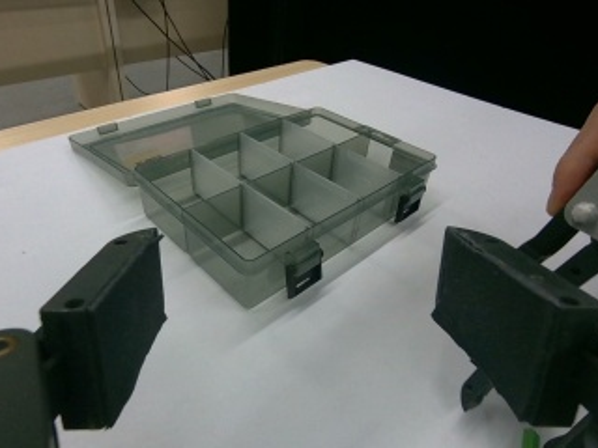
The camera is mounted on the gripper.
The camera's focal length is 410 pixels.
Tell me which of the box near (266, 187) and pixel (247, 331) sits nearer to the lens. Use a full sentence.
In the depth comparison of the box near (266, 187) and pixel (247, 331), the closer one is pixel (247, 331).
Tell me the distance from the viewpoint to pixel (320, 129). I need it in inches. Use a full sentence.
Looking through the camera, pixel (320, 129) is about 15 inches away.
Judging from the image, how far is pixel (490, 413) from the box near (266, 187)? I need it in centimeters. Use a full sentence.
The straight-line distance between pixel (490, 413) and the box near (266, 187) is 19 centimeters.
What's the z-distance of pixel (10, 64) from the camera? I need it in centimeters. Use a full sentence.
From the lens, pixel (10, 64) is about 133 centimeters away.
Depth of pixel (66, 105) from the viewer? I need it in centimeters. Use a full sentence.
Measured from the camera, pixel (66, 105) is 204 centimeters away.
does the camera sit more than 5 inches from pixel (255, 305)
yes
